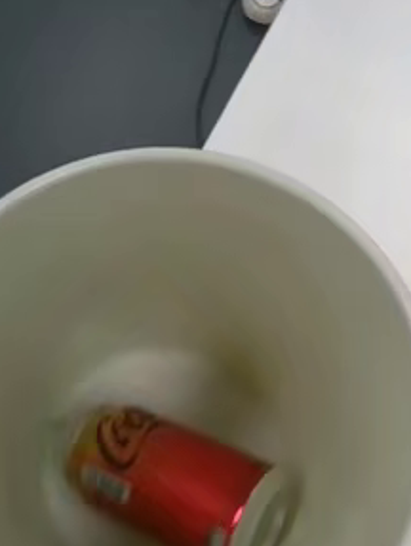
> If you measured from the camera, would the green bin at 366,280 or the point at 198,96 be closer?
The green bin at 366,280.
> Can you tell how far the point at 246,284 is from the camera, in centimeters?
38.8 cm.
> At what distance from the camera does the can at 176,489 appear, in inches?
14.5 in.
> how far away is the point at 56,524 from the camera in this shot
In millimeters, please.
405 mm.
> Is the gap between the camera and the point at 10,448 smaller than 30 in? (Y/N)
Y.
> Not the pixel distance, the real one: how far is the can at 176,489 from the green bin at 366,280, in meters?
0.143 m.
